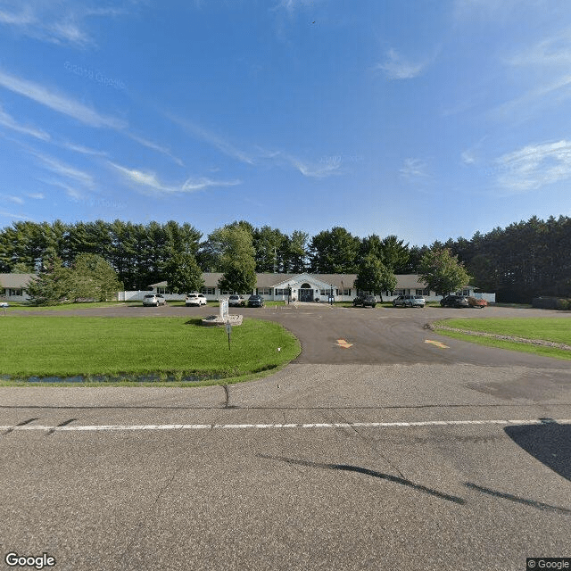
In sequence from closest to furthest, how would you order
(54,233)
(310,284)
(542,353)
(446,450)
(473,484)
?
(473,484) < (446,450) < (542,353) < (310,284) < (54,233)

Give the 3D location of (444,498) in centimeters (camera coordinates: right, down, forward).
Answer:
(176, 235, 320)

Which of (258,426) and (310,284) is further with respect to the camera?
(310,284)

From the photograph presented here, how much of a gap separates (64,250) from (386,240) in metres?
80.1

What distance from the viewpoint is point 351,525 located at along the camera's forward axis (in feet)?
9.18

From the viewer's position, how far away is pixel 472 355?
10.9 meters

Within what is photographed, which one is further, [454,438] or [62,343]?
[62,343]

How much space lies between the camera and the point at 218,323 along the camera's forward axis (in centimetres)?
1872

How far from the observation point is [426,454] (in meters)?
4.12

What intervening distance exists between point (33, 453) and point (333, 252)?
74.1m

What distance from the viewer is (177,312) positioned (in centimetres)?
2948

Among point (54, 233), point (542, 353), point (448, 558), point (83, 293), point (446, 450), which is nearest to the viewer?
point (448, 558)

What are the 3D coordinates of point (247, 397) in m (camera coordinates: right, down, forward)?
(-0.83, 2.46, 6.38)

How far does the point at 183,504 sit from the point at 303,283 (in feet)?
174

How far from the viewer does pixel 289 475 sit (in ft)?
11.8

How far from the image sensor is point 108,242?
7231 cm

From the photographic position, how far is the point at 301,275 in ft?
185

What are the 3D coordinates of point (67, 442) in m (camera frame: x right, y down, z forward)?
(-3.23, 2.33, 4.30)

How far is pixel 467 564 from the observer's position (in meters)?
2.39

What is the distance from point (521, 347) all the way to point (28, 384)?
1756 centimetres

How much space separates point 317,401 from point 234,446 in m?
2.43

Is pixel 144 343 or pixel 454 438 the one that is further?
pixel 144 343

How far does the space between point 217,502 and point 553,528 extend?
10.8ft
